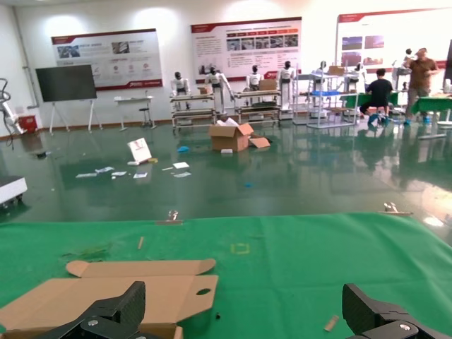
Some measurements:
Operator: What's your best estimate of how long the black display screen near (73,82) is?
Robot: About 1.223 metres.
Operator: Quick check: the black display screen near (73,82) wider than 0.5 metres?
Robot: Yes
